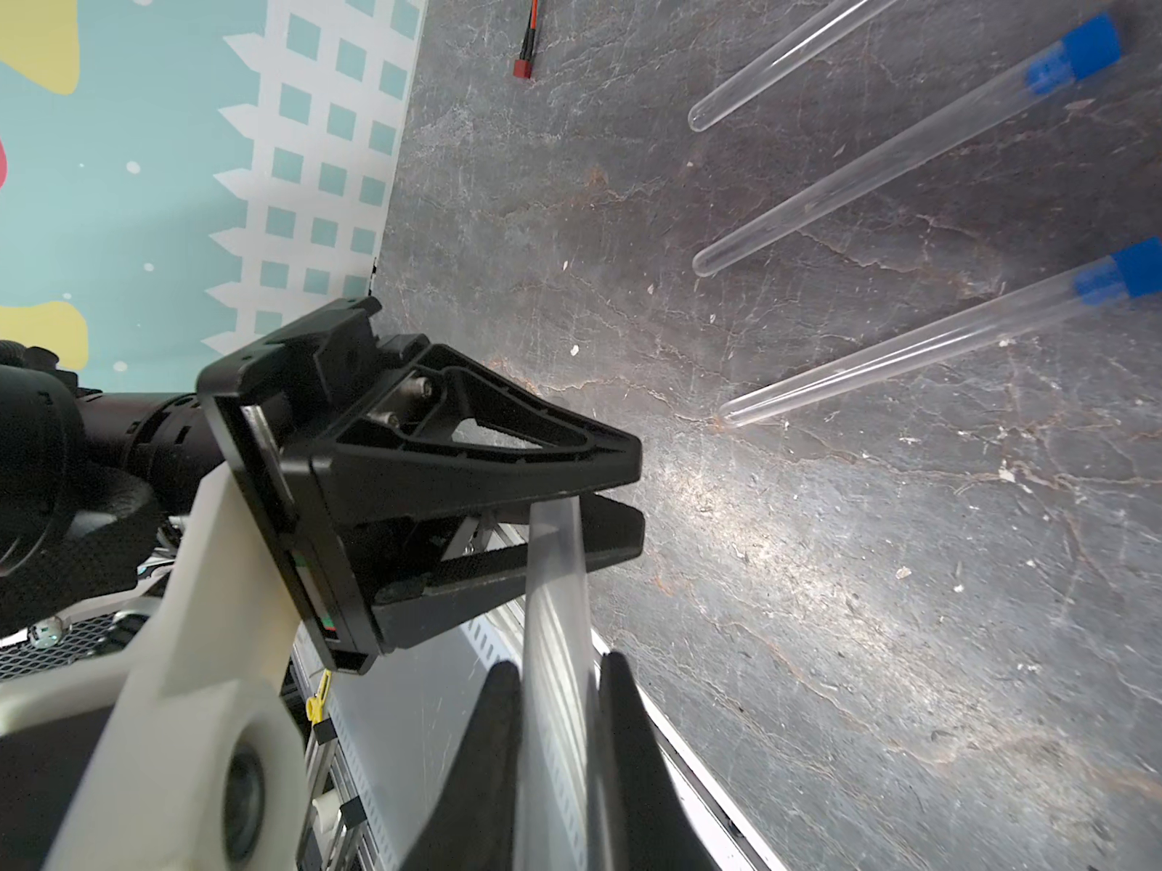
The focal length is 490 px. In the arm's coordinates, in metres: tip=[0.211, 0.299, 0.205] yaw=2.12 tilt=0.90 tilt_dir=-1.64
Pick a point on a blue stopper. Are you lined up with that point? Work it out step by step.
Blue stopper: at (1090, 43)
Spot straight below the gripper: (848, 539)
Error right in the image ≈ 0.077 m
Error up in the image ≈ 0.172 m
Image right, in the arm's axes = (cos(yaw), sin(yaw)) = (cos(2.12), sin(2.12)) = (-0.522, 0.853)
Image up, in the arm's axes = (-sin(yaw), cos(yaw)) = (-0.853, -0.522)
Move = error right × image right + error up × image up = 0.077 × (-0.522, 0.853) + 0.172 × (-0.853, -0.522) = (-0.187, -0.024) m
Target = tip + move = (0.211, 0.299) + (-0.187, -0.024) = (0.024, 0.275) m
Distance to move = √((-0.187)² + (-0.024)²) = 0.189 m
Lined up (within 0.02 m)? 0.189 ≥ 0.02, so no
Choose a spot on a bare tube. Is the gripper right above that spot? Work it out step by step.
Bare tube: at (736, 95)
Spot straight below the gripper: (848, 539)
Error right in the image ≈ -0.052 m
Error up in the image ≈ 0.218 m
Image right, in the arm's axes = (cos(yaw), sin(yaw)) = (cos(2.12), sin(2.12)) = (-0.522, 0.853)
Image up, in the arm's axes = (-sin(yaw), cos(yaw)) = (-0.853, -0.522)
Move = error right × image right + error up × image up = -0.052 × (-0.522, 0.853) + 0.218 × (-0.853, -0.522) = (-0.159, -0.158) m
Target = tip + move = (0.211, 0.299) + (-0.159, -0.158) = (0.052, 0.141) m
Distance to move = √((-0.159)² + (-0.158)²) = 0.224 m
Lined up (within 0.02 m)? 0.224 ≥ 0.02, so no
